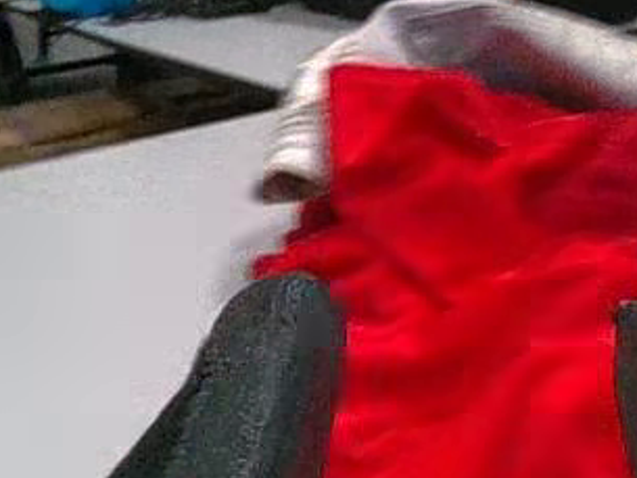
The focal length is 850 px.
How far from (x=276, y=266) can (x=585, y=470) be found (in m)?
0.224

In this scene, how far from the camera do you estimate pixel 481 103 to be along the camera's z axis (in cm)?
41.2

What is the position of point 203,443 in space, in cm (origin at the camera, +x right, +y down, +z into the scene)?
(-0.9, 1.6, 6.7)

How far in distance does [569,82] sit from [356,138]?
0.132 meters

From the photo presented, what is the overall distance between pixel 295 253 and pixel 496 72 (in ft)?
0.489

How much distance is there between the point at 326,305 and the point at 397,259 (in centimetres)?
28.6

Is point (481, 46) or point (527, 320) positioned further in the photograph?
point (481, 46)

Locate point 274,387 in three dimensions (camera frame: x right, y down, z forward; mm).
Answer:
(-4, 13, 73)

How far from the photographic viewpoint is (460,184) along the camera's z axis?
384 mm

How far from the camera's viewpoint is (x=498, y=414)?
0.254m

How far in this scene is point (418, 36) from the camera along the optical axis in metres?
0.446

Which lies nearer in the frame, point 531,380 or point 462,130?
point 531,380

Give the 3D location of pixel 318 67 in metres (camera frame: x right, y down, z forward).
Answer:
(0.001, -0.089, 0.449)

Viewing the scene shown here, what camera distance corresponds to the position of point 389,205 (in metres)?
0.385

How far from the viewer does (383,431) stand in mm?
285

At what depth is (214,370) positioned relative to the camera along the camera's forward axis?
3.01 inches

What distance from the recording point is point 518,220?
15.02 inches

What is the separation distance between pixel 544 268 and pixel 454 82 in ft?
0.407

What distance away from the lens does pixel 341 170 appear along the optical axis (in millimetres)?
393

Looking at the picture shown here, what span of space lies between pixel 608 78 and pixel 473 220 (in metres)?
0.127
